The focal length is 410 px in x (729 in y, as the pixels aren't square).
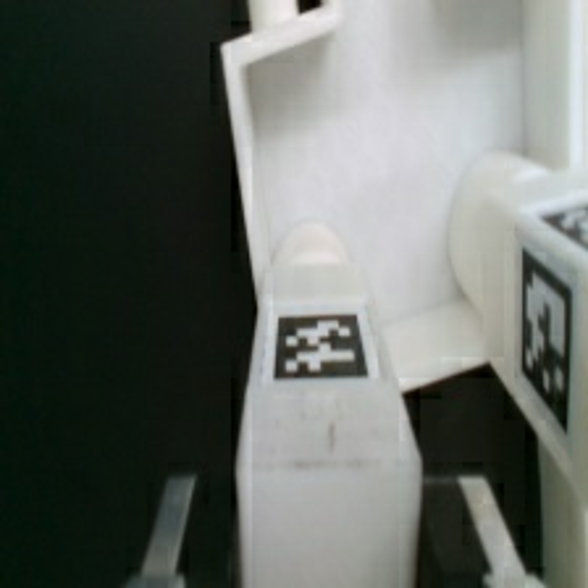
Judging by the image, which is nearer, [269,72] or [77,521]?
[269,72]

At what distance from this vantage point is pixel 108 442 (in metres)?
0.167

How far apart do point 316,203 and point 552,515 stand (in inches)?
4.64

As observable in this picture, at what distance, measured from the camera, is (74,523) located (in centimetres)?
17.3

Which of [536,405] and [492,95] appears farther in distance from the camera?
[492,95]

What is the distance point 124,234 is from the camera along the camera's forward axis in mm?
153

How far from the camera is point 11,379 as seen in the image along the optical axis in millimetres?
162

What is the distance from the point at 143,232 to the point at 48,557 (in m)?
0.092

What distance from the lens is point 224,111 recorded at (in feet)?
0.481

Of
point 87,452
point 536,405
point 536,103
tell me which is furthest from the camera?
point 87,452

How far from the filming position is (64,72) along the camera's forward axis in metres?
0.144

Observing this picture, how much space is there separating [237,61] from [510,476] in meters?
0.143

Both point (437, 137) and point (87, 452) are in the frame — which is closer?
point (437, 137)

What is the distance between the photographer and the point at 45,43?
142 millimetres

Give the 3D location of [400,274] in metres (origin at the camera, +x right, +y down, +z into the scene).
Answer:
(0.037, -0.003, 0.151)

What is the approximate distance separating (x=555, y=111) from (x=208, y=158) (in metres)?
0.112

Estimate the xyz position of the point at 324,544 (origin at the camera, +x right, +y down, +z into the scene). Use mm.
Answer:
(4, 23, 65)

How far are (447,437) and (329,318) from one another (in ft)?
0.325

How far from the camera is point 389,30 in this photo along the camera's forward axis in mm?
137

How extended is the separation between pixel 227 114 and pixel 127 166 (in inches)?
1.49

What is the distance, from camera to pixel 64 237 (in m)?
0.153

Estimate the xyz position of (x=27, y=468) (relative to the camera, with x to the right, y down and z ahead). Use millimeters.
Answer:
(-110, 41, 169)

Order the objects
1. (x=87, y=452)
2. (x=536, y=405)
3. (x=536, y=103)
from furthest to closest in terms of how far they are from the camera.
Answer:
(x=87, y=452) → (x=536, y=103) → (x=536, y=405)
